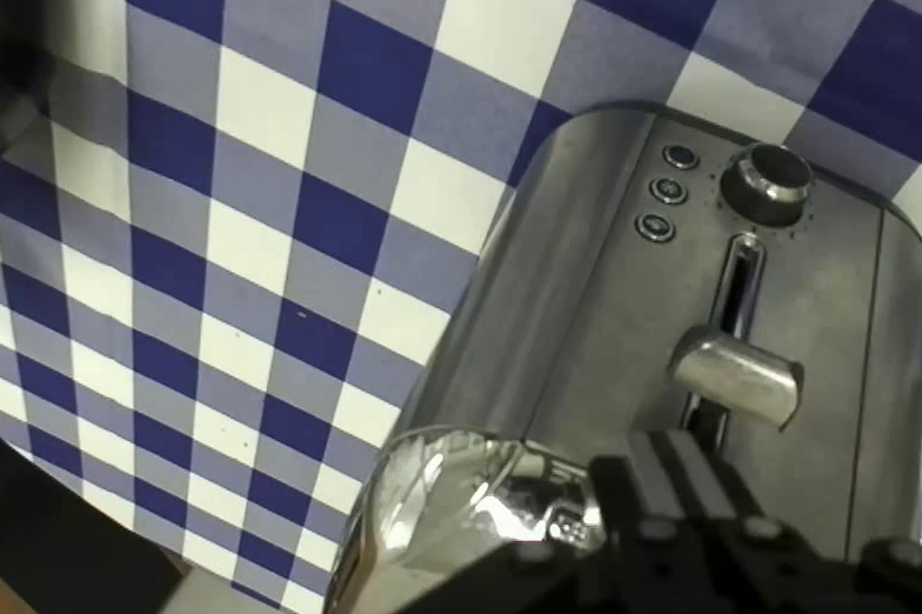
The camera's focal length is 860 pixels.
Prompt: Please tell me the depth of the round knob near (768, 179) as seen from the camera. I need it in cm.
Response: 26.4 cm

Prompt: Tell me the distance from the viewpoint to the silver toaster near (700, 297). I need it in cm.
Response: 24.5 cm

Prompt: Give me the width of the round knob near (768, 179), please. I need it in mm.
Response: 26 mm

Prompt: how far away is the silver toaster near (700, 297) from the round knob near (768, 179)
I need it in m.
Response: 0.050 m

